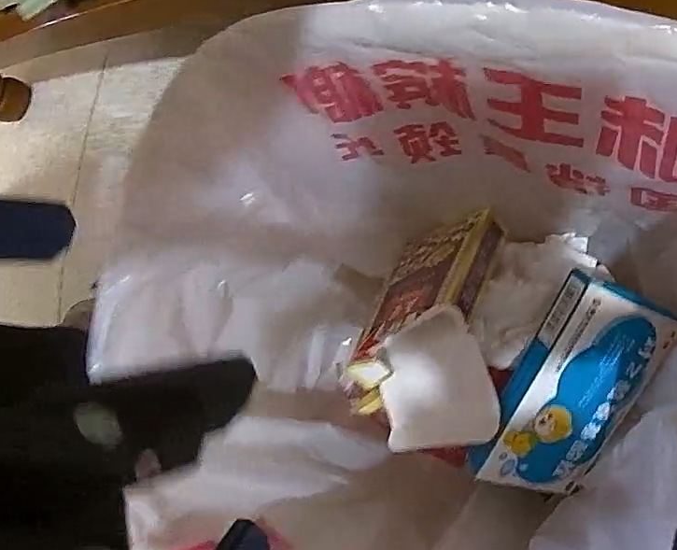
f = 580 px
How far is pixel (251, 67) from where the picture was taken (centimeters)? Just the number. 19.9
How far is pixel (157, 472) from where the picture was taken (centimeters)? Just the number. 8.8
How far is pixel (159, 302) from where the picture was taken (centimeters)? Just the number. 21.1
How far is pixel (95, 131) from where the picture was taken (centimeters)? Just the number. 55.6
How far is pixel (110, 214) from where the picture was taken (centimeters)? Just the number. 53.1
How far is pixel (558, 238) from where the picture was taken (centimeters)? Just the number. 26.3
